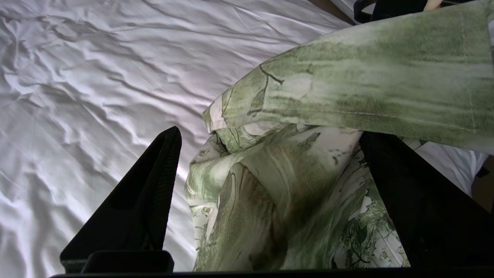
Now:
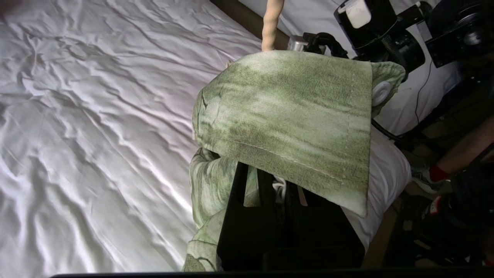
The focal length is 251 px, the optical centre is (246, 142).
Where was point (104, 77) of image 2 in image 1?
[102, 59]
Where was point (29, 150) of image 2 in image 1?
[24, 165]
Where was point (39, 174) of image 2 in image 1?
[41, 195]
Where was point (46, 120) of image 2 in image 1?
[39, 124]
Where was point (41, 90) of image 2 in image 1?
[30, 87]
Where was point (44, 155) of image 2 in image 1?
[43, 169]
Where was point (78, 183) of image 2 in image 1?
[89, 201]
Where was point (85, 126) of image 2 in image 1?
[87, 125]
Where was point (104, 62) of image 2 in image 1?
[100, 41]
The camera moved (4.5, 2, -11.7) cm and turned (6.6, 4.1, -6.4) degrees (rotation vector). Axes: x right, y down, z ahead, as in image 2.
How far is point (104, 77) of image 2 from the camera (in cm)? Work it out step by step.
In image 1: (102, 59)
Lens distortion: small
Without the rotation = (102, 59) rotated by (-6.6, -4.1, 6.4) degrees = (92, 71)
Parallax in x = 92 − 104 = -12 px
Pixels from centre = 92 − 246 = -154 px
Depth = (focal length × move right − pixels from centre × move ahead) / parallax = (251 × 4.5 − (-154) × (-11.7)) / (-12) = (1129.5 − 1801.8) / (-12) = -672.3 / (-12) = 56.0 cm
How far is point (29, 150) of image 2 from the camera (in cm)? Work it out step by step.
In image 1: (24, 165)
Lens distortion: small
Without the rotation = (24, 165) rotated by (-6.6, -4.1, 6.4) degrees = (-16, 169)
Parallax in x = -16 − 29 = -45 px
Pixels from centre = -16 − 246 = -262 px
Depth = (focal length × move right − pixels from centre × move ahead) / parallax = (251 × 4.5 − (-262) × (-11.7)) / (-45) = (1129.5 − 3065.4) / (-45) = -1935.9 / (-45) = 43.0 cm
